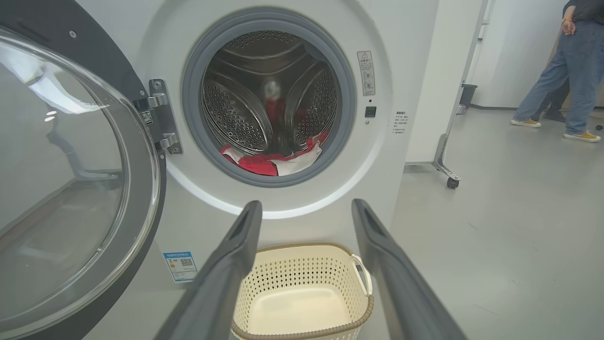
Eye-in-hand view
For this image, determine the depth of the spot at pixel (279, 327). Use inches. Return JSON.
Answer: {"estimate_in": 20.5}
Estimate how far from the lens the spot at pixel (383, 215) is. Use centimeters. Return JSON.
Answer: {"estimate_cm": 56.1}
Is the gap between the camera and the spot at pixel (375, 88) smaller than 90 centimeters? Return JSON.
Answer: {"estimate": true}
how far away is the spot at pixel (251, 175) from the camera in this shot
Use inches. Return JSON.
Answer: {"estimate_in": 19.6}
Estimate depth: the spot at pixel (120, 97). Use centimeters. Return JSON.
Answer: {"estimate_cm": 25.7}
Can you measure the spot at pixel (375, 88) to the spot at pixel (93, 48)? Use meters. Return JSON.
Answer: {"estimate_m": 0.428}
